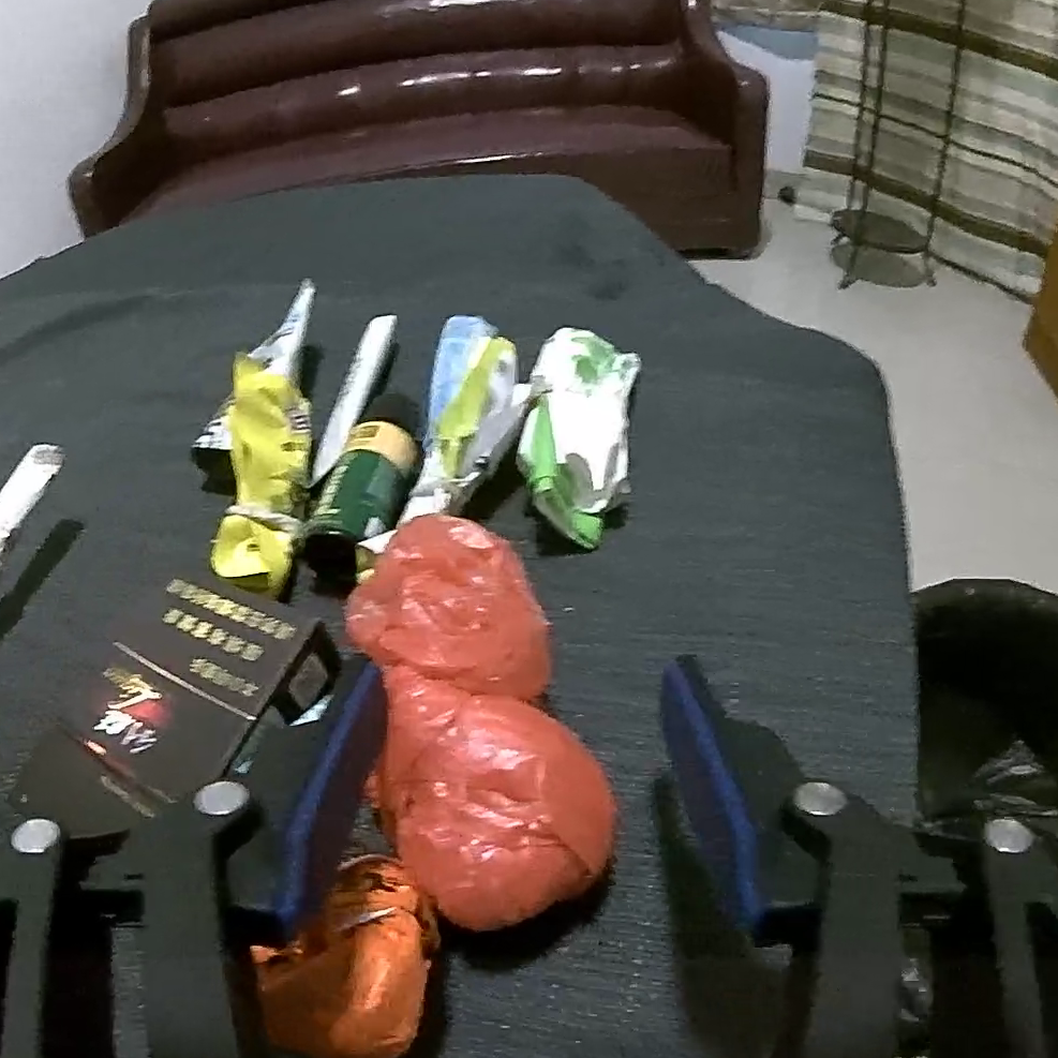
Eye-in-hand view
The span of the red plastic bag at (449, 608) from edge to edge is 3.8 centimetres.
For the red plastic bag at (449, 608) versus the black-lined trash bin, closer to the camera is the red plastic bag.
